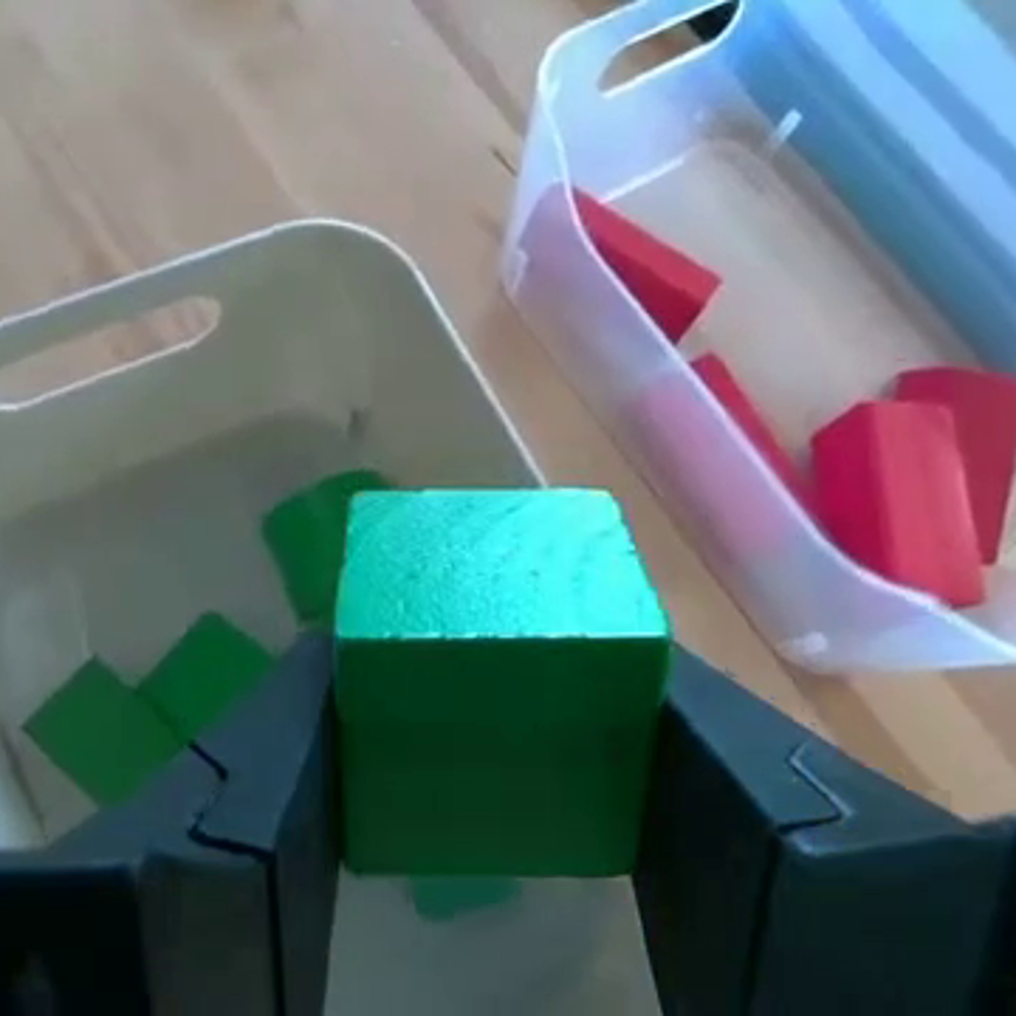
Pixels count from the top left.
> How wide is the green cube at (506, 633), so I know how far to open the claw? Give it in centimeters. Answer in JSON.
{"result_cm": 2.9}
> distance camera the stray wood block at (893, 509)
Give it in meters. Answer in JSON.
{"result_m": 0.265}
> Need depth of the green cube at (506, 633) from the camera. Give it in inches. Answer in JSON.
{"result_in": 3.2}
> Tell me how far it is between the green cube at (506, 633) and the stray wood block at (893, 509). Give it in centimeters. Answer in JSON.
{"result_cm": 22.9}
